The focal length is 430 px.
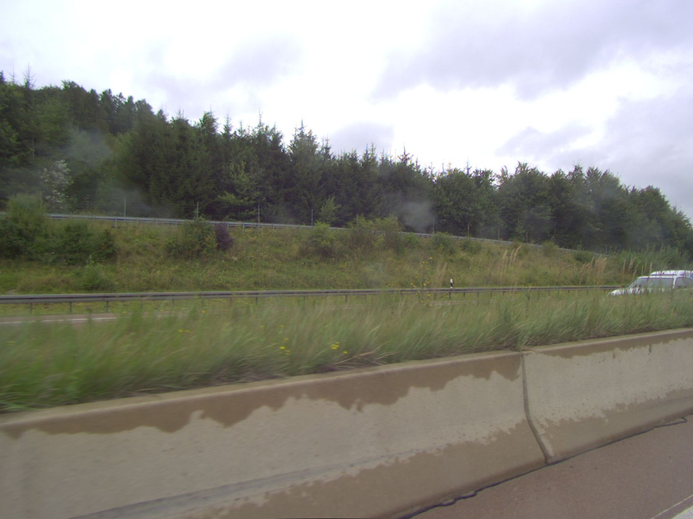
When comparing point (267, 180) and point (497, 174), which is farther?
point (497, 174)

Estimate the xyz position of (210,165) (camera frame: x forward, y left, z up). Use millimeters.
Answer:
(41759, 13438, 8957)

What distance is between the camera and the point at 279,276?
27.8 meters

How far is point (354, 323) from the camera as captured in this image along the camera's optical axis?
133 inches

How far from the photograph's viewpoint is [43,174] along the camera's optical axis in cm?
3101

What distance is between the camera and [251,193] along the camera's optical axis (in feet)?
131

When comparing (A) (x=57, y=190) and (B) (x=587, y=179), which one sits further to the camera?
(B) (x=587, y=179)

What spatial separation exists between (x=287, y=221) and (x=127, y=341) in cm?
3440

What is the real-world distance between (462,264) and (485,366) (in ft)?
125

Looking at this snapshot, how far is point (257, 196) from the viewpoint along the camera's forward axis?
40.4m

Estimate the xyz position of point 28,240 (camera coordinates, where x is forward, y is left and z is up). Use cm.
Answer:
(2248, 1721, 99)

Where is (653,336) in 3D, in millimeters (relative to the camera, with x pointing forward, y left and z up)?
(4730, -3317, -805)

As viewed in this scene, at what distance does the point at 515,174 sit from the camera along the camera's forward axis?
211ft

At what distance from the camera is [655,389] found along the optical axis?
4521 mm

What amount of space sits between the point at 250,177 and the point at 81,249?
19.4 metres

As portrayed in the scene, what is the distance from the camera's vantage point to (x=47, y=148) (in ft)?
111

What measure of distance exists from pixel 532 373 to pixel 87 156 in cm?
4365

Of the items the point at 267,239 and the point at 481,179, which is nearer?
the point at 267,239

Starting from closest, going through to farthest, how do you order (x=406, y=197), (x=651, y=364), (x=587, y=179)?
(x=651, y=364) < (x=406, y=197) < (x=587, y=179)

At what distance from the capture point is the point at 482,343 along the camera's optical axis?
3.48 meters

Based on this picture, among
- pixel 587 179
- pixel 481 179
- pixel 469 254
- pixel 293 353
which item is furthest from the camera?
pixel 587 179

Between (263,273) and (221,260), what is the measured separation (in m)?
3.00

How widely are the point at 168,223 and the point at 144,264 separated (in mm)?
6217
